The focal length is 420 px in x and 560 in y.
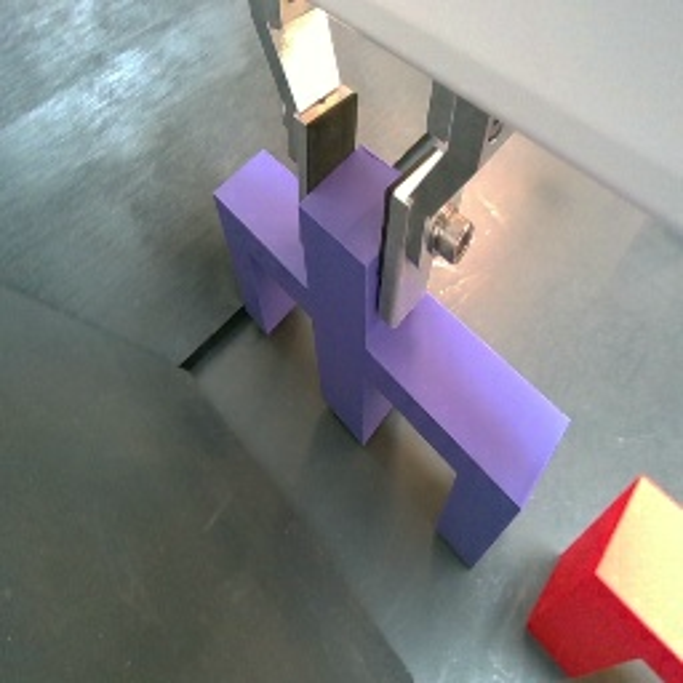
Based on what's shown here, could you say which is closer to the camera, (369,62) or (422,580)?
(422,580)

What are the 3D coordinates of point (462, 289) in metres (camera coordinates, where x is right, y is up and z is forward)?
(0.077, 0.025, 0.250)

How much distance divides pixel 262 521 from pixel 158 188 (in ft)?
0.479

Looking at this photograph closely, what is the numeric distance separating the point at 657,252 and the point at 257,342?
0.804 feet

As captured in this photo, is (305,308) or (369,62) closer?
(305,308)

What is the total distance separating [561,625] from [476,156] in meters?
0.126

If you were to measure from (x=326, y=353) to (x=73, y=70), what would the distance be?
16.8cm

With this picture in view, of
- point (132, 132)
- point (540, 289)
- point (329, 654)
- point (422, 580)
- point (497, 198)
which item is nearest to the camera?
point (329, 654)

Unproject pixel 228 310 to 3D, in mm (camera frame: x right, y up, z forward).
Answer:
(-61, 15, 242)

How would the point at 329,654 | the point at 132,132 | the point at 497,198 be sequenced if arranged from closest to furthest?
the point at 329,654
the point at 132,132
the point at 497,198

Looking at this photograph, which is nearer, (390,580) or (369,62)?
(390,580)

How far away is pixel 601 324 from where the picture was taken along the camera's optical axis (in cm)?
23.2

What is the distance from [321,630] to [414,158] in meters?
0.249

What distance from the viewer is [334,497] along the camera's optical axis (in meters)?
0.200

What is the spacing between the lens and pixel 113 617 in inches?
4.46

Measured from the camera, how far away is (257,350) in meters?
0.241

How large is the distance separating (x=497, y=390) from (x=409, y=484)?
0.211ft

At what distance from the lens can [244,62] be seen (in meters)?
0.246

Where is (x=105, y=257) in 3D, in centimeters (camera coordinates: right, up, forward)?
(-11.8, 3.4, 21.5)

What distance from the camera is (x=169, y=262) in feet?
0.748

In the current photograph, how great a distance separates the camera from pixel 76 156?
0.210 meters

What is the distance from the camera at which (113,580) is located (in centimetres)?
12.1

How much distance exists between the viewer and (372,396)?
0.194 meters
